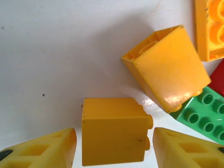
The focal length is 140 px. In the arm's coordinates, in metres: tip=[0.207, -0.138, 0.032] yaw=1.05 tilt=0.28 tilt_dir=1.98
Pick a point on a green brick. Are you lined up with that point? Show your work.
Green brick: pixel (206, 115)
Where the gripper would land: (114, 135)
Gap right in the picture ≈ 0.068 m
Gap up in the picture ≈ 0.009 m
Picture right, in the arm's axes = (cos(yaw), sin(yaw)) = (cos(1.05), sin(1.05)) = (0.498, 0.867)
Picture up, in the arm's axes = (-sin(yaw), cos(yaw)) = (-0.867, 0.498)
Move = gap right * picture right + gap up * picture up = 0.068 * (0.498, 0.867) + 0.009 * (-0.867, 0.498) = (0.026, 0.063) m
Target = tip + move = (0.207, -0.138) + (0.026, 0.063) = (0.233, -0.075) m
Distance to move = sqrt(0.026^2 + 0.063^2) = 0.068 m
Lined up (within 0.02 m)? 0.068 >= 0.02, so no
